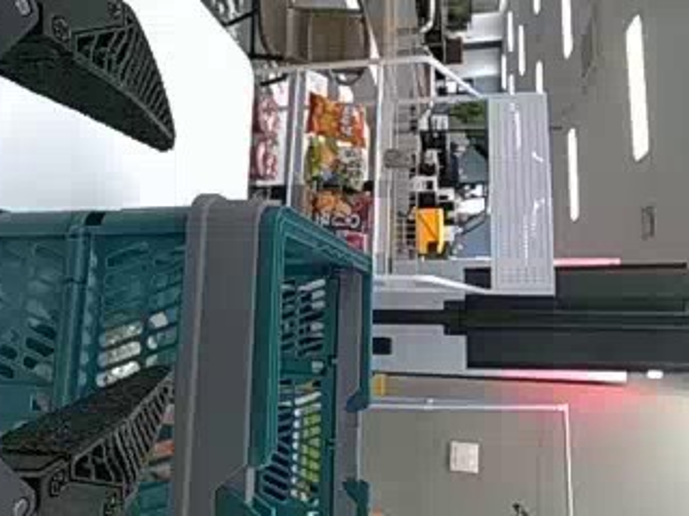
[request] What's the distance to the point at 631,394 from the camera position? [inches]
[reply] Around 77.3 inches.
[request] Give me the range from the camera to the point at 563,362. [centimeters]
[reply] Roughly 147.1 centimeters from the viewpoint.
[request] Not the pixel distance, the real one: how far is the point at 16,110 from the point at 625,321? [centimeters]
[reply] Close to 148.7 centimeters.
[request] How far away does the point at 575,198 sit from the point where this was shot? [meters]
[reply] Around 5.653 meters.
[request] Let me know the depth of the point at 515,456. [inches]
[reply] It's roughly 80.6 inches from the lens.
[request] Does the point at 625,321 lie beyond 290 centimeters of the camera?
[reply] no
